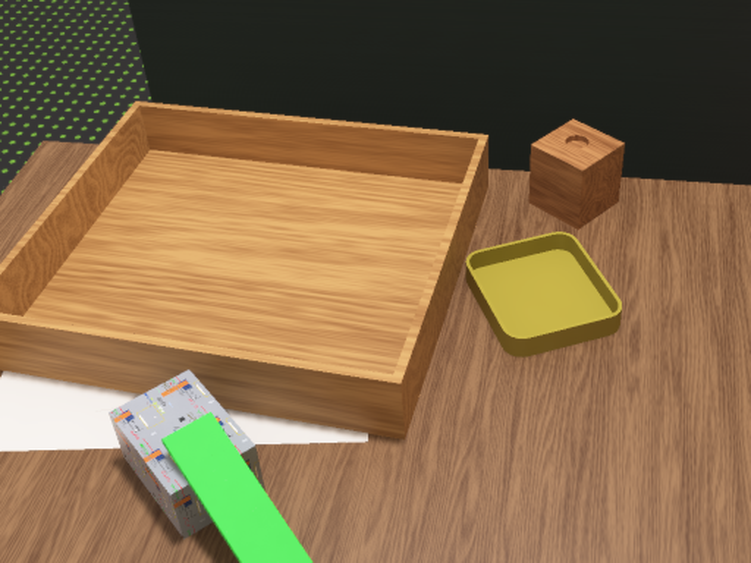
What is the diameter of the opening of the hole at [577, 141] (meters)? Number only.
0.02
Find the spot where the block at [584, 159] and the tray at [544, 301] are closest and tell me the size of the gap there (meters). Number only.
0.04
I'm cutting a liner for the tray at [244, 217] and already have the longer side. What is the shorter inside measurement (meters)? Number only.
0.34
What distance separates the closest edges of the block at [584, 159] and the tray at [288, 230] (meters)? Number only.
0.05
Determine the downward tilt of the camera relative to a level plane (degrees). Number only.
41
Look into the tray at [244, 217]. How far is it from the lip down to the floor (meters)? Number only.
0.06
